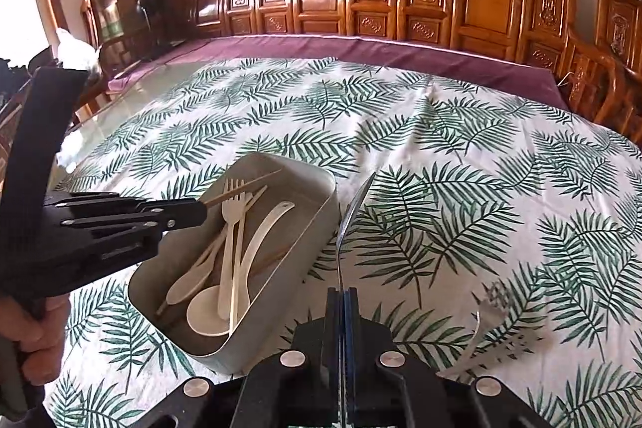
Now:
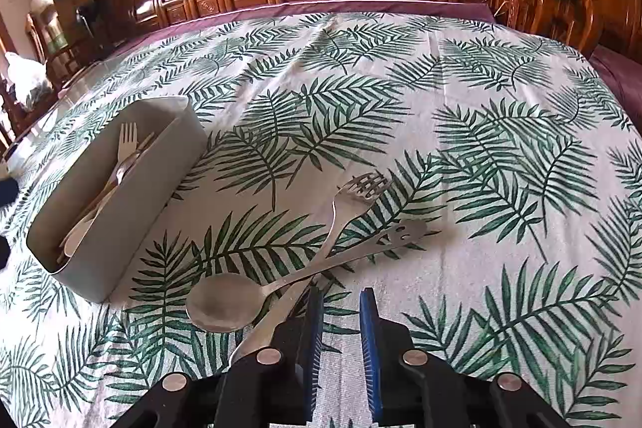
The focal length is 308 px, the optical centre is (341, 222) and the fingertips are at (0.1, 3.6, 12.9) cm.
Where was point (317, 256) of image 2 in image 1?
[463, 356]
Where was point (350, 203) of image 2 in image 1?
[491, 315]
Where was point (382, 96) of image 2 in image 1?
[496, 198]
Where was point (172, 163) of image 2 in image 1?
[315, 242]
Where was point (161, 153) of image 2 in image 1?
[313, 234]
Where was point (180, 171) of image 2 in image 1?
[318, 248]
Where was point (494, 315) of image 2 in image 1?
[569, 400]
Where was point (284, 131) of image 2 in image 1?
[417, 222]
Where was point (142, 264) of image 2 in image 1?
[284, 342]
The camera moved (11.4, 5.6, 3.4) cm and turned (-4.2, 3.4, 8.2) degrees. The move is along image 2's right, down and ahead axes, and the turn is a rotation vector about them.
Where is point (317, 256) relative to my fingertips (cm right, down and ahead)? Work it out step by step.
Match in image 1: (463, 356)
Lens distortion: too large to triangulate
Estimated depth ≈ 20.1 cm
Right of the camera = (x − centre x) × depth ÷ focal length = (317 − 341) × 20.1 ÷ 308 = -1.6 cm
Down from the camera = (y − centre y) × depth ÷ focal length = (256 − 222) × 20.1 ÷ 308 = 2.2 cm
Offset = (right, down, depth) − fingertips = (-1.6, 2.2, 20.1) − (0.1, 3.6, 12.9) = (-1.7, -1.4, 7.2) cm
Would closing now pinch that exact spot? no
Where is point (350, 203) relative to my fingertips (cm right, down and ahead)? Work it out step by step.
Match in image 1: (491, 315)
Lens distortion: too large to triangulate
Estimated depth ≈ 21.5 cm
Right of the camera = (x − centre x) × depth ÷ focal length = (350 − 341) × 21.5 ÷ 308 = 0.6 cm
Down from the camera = (y − centre y) × depth ÷ focal length = (203 − 222) × 21.5 ÷ 308 = -1.3 cm
Offset = (right, down, depth) − fingertips = (0.6, -1.3, 21.5) − (0.1, 3.6, 12.9) = (0.5, -4.9, 8.6) cm
Would closing now pinch that exact spot? no
